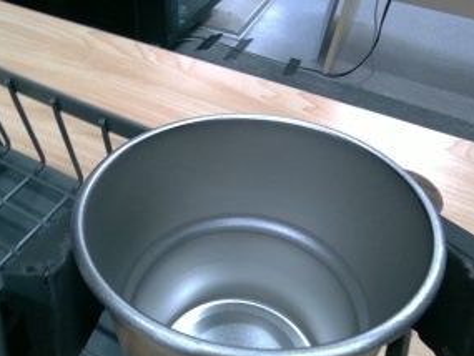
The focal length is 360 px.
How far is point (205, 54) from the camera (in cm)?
156.7
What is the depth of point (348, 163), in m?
0.09
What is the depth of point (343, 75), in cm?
150.2
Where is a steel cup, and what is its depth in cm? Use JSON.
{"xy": [255, 257], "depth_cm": 11.9}
